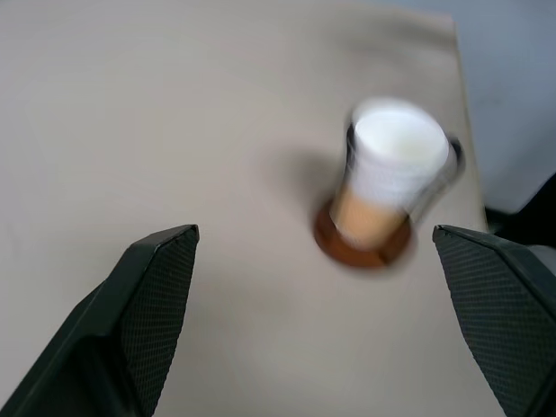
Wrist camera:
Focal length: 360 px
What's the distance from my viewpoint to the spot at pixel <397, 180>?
260mm
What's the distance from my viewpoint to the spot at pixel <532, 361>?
63mm
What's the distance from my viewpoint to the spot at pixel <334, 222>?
349mm
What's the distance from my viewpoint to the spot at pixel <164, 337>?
75mm
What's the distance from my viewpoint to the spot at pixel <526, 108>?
890mm
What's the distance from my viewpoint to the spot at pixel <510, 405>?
69mm
